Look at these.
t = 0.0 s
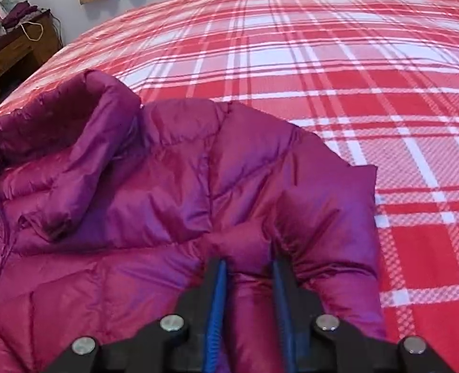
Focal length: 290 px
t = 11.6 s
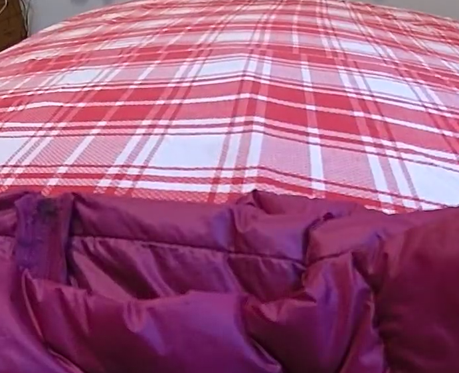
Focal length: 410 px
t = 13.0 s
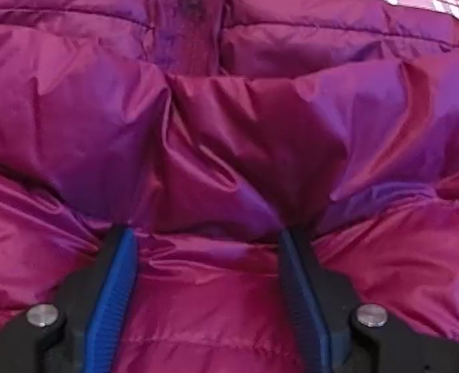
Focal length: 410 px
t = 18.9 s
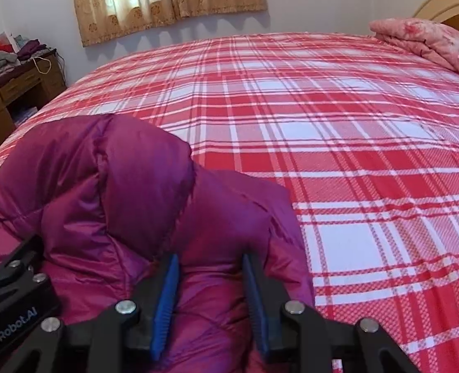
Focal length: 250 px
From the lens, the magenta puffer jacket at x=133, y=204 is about 10.9 cm away.
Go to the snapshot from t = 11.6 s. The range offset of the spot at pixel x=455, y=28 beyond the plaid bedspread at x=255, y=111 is 45.6 cm.
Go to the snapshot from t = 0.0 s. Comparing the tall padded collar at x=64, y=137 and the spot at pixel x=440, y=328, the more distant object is the tall padded collar at x=64, y=137.
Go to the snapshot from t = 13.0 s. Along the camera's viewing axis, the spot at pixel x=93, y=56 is 11.0 cm out.
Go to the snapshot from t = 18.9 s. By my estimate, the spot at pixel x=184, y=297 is 10.0 cm from the camera.
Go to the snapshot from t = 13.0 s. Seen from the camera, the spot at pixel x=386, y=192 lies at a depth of 10.7 cm.
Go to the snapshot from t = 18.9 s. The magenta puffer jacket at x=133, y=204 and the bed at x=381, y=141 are 25.4 cm apart.
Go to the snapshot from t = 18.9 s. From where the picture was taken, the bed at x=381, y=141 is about 23.8 cm away.
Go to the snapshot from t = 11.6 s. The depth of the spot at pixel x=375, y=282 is 10.3 cm.
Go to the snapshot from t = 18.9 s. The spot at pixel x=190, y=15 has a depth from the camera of 142.7 cm.
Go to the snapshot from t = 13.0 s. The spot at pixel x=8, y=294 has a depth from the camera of 9.2 cm.
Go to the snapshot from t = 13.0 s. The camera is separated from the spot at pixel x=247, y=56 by 12.1 cm.
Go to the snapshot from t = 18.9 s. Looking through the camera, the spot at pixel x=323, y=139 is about 24.9 cm away.
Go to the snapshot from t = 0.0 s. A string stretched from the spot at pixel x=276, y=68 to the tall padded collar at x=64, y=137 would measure 18.7 cm.
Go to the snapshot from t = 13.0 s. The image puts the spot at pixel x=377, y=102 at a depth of 10.3 cm.
